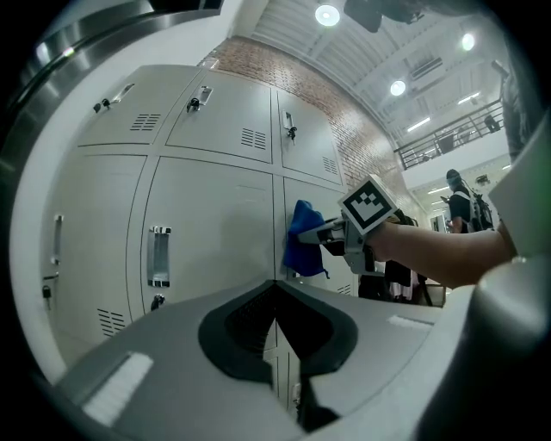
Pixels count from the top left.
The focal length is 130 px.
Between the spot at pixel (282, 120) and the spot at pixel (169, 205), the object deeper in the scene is the spot at pixel (282, 120).
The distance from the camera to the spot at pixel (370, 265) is 7.3 in.
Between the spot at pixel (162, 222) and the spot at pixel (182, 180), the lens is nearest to the spot at pixel (162, 222).
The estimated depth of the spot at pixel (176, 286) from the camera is 7.0 in.
